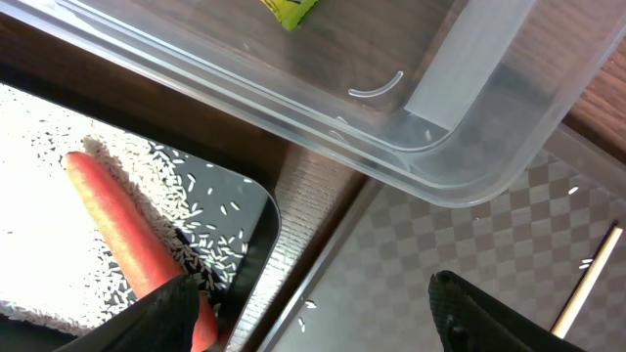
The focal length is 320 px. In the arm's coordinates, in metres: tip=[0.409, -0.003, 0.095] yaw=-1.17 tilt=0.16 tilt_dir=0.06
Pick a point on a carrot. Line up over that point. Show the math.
Carrot: at (149, 265)
Where the gripper would land: (305, 180)
Error right in the picture ≈ -0.090 m
Error up in the picture ≈ -0.044 m
Picture right, in the arm's axes = (cos(yaw), sin(yaw)) = (cos(-1.17), sin(-1.17)) = (0.390, -0.921)
Picture up, in the arm's axes = (-sin(yaw), cos(yaw)) = (0.921, 0.390)
Move = error right * picture right + error up * picture up = -0.090 * (0.390, -0.921) + (-0.044) * (0.921, 0.390) = (-0.076, 0.066) m
New position = tip + move = (0.409, -0.003) + (-0.076, 0.066) = (0.333, 0.063) m
Length of the move = sqrt((-0.076)^2 + 0.066^2) = 0.101 m
Lined up before moving (within 0.02 m)? 0.101 >= 0.02, so no
